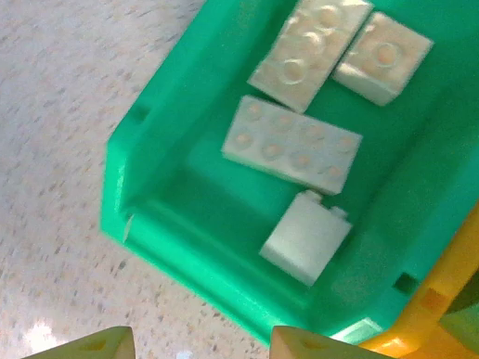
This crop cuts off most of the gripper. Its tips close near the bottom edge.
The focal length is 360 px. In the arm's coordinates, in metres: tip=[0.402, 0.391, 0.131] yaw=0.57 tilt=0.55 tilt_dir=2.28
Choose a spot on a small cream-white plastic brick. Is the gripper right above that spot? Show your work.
Small cream-white plastic brick: at (289, 145)
Where the gripper would land: (215, 297)
Gap right in the picture ≈ 0.038 m
Gap up in the picture ≈ 0.074 m
Picture right, in the arm's axes = (cos(yaw), sin(yaw)) = (cos(0.57), sin(0.57)) = (0.842, 0.540)
Picture up, in the arm's axes = (-sin(yaw), cos(yaw)) = (-0.540, 0.842)
Move = gap right · picture right + gap up · picture up = 0.038 · (0.842, 0.540) + 0.074 · (-0.540, 0.842) = (-0.008, 0.083) m
Target = tip + move = (0.402, 0.391) + (-0.008, 0.083) = (0.394, 0.474) m
Length of the move = √((-0.008)² + 0.083²) = 0.083 m
Lined up (within 0.02 m)? 0.083 ≥ 0.02, so no
